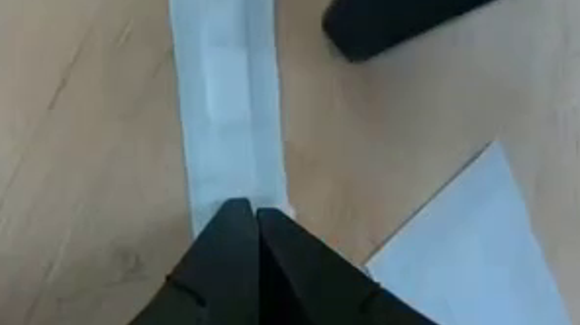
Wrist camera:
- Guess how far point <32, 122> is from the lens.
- ~0.09 m
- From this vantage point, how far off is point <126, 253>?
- ~0.10 m
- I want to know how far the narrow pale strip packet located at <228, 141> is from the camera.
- ~0.12 m
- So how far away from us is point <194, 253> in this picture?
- ~0.09 m
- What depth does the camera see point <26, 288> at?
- ~0.09 m
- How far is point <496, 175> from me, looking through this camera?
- ~0.17 m
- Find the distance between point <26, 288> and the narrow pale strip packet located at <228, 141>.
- ~0.04 m
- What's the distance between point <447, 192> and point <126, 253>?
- ~0.09 m
